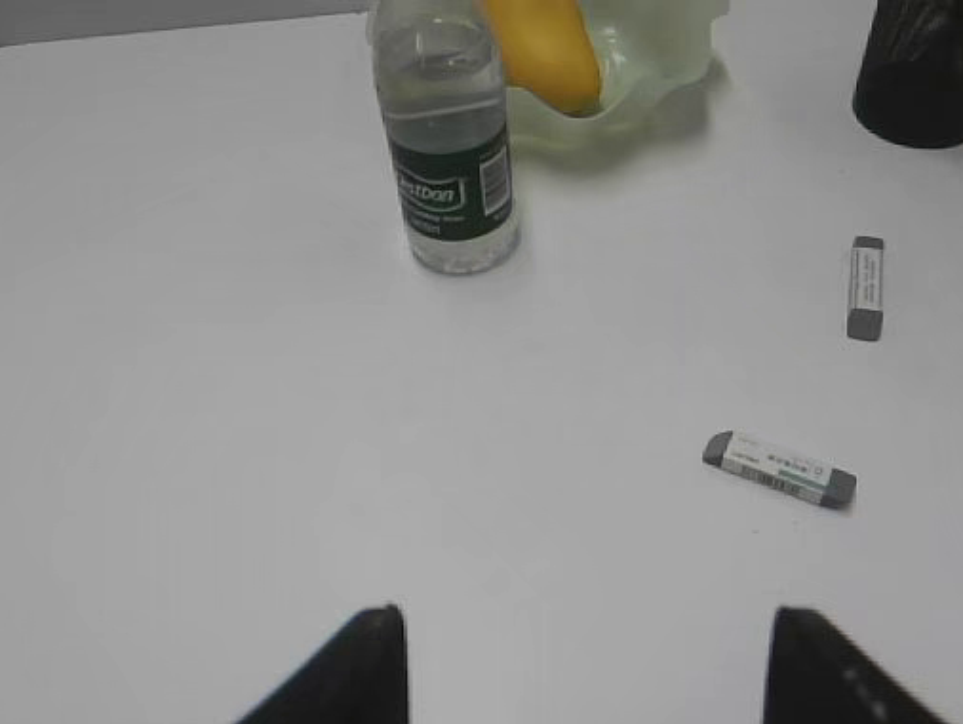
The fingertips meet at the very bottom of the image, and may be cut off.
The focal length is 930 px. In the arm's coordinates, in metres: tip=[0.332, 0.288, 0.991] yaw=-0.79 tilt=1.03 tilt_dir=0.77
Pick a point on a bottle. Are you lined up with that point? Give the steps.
Bottle: pixel (438, 71)
Where the gripper would land, going straight down: below the image
Gap right in the image ~ -0.058 m
Gap up in the image ~ 0.326 m
Image right, in the arm's axes = (cos(yaw), sin(yaw)) = (cos(-0.79), sin(-0.79)) = (0.704, -0.710)
Image up, in the arm's axes = (-sin(yaw), cos(yaw)) = (0.710, 0.704)
Move = gap right * image right + gap up * image up = -0.058 * (0.704, -0.710) + 0.326 * (0.710, 0.704) = (0.191, 0.271) m
New position = tip + move = (0.332, 0.288) + (0.191, 0.271) = (0.523, 0.559) m
Distance to move = sqrt(0.191**2 + 0.271**2) = 0.332 m
Lined up (within 0.02 m)? 0.332 >= 0.02, so no
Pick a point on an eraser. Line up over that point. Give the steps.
Eraser: pixel (864, 300)
Where the gripper would land, going straight down: below the image
Gap right in the image ~ 0.146 m
Gap up in the image ~ 0.286 m
Image right, in the arm's axes = (cos(yaw), sin(yaw)) = (cos(-0.79), sin(-0.79)) = (0.704, -0.710)
Image up, in the arm's axes = (-sin(yaw), cos(yaw)) = (0.710, 0.704)
Move = gap right * image right + gap up * image up = 0.146 * (0.704, -0.710) + 0.286 * (0.710, 0.704) = (0.306, 0.098) m
New position = tip + move = (0.332, 0.288) + (0.306, 0.098) = (0.638, 0.386) m
Distance to move = sqrt(0.306**2 + 0.098**2) = 0.321 m
Lined up to begin with (within 0.02 m)? 0.321 >= 0.02, so no
